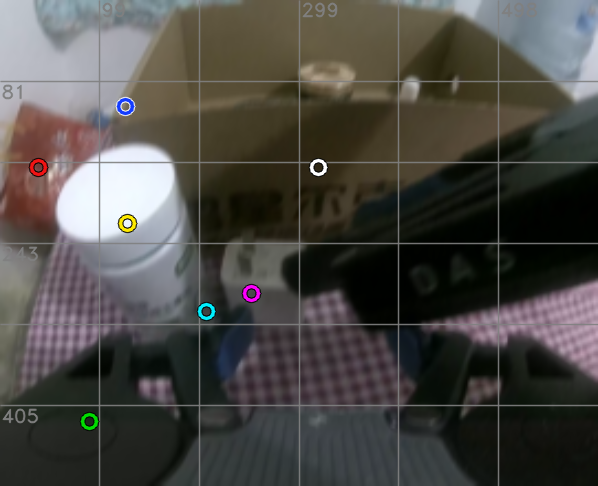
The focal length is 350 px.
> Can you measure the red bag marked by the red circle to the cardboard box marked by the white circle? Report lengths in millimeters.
636
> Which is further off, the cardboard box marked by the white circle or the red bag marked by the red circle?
red bag
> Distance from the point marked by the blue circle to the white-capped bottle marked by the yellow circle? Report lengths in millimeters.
71
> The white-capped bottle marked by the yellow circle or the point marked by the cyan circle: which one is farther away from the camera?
point marked by the cyan circle
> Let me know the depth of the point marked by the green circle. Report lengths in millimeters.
54
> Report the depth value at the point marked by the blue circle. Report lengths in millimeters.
142
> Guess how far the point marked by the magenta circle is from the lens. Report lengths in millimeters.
167
